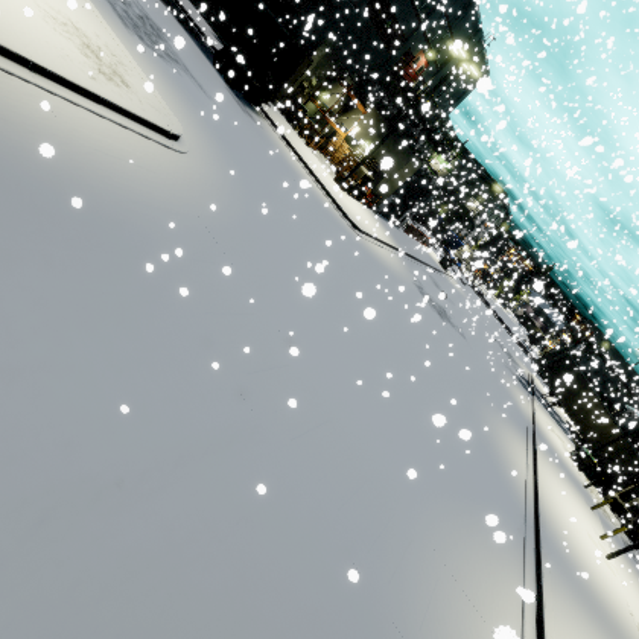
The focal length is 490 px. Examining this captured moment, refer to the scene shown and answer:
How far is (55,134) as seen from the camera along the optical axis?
8998 mm

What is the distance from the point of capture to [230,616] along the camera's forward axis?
4794mm

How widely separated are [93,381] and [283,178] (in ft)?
62.3

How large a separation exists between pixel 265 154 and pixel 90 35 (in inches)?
414

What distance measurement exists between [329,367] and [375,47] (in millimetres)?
34214

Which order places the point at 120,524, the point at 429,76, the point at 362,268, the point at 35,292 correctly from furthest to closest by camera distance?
the point at 429,76 → the point at 362,268 → the point at 35,292 → the point at 120,524

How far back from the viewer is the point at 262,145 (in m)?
24.5

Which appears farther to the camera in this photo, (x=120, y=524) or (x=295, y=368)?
(x=295, y=368)

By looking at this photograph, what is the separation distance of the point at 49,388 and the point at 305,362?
6.57 meters

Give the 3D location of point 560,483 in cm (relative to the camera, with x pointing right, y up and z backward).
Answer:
(1214, -847, -2556)

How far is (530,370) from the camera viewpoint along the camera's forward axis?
67.4 metres

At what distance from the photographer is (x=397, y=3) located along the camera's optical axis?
121 feet

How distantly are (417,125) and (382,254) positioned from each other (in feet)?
91.1

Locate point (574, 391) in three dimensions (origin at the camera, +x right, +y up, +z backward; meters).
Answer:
(21.84, -6.60, -44.82)

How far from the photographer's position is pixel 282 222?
17685 millimetres

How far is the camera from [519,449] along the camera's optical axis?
24416 millimetres

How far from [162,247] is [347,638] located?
24.0 feet

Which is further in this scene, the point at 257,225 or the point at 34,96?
the point at 257,225

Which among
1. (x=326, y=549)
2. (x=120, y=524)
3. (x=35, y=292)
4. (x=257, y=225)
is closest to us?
(x=120, y=524)

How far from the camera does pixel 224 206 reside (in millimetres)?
13899

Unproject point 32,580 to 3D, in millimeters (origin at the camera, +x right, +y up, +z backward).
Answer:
(-2356, -2139, -3518)

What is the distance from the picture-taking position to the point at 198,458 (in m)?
6.08

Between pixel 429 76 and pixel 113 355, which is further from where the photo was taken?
pixel 429 76
